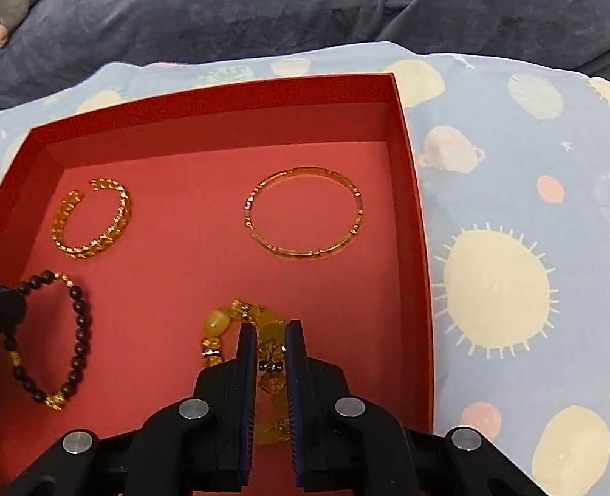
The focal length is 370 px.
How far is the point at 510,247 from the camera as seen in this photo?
0.172 m

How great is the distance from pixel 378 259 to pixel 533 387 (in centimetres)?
9.7

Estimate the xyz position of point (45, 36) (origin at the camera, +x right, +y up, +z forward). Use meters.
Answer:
(-0.573, 0.480, 0.599)

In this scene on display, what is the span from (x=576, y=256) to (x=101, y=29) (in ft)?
2.731

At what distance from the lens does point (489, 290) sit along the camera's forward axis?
0.163 m

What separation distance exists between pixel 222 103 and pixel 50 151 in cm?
14.2

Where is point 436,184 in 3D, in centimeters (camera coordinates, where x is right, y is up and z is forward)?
(7.1, 3.4, 19.2)

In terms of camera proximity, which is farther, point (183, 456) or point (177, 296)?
point (177, 296)

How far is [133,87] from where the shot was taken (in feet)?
0.906

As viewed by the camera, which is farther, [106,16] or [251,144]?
[106,16]

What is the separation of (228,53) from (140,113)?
53.5 centimetres

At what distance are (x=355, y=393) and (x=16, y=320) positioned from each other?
0.536 ft

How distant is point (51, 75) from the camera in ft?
2.156

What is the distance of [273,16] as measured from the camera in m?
0.579

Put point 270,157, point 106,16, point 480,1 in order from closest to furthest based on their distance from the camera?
point 270,157
point 480,1
point 106,16

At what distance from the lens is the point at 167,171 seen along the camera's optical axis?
0.729ft

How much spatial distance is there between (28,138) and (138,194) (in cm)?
9.6

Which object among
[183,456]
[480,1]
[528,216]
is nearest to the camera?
[183,456]

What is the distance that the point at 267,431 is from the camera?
0.135 m

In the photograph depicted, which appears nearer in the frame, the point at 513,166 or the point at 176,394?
the point at 176,394

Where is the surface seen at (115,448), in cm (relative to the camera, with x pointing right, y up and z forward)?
(-3.8, -4.2, 6.3)

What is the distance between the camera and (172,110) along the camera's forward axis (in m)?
0.196

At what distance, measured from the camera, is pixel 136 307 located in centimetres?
18.1
